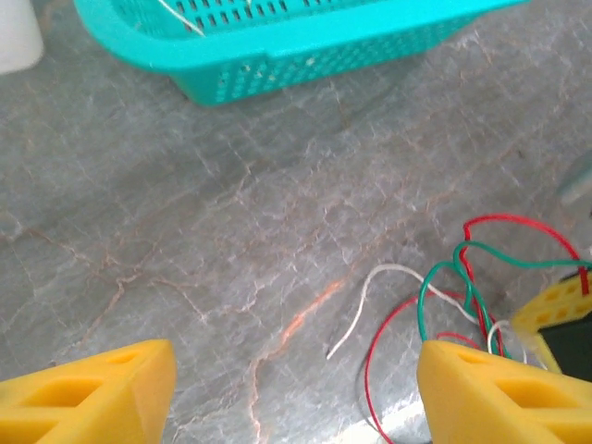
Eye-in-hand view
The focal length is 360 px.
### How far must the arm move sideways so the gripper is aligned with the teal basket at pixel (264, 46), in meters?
left 0.013 meters

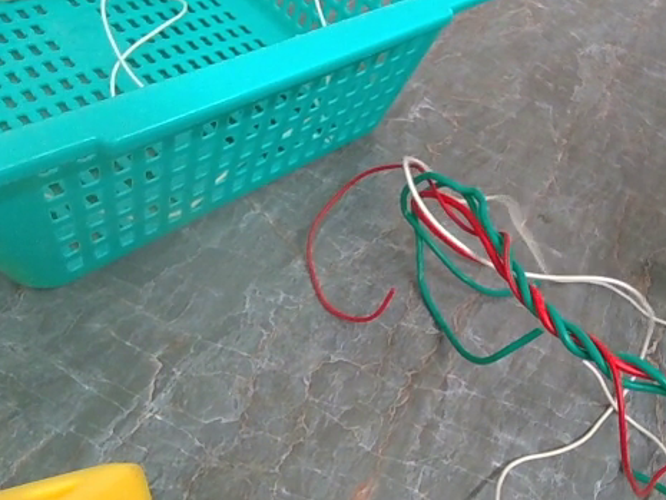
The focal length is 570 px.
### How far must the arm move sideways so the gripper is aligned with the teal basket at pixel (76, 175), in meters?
left 0.101 meters

